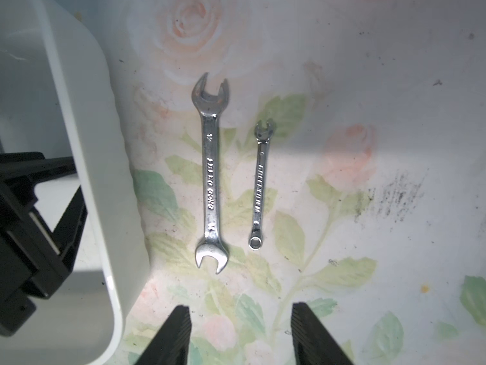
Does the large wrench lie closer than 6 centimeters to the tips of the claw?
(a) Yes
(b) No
b
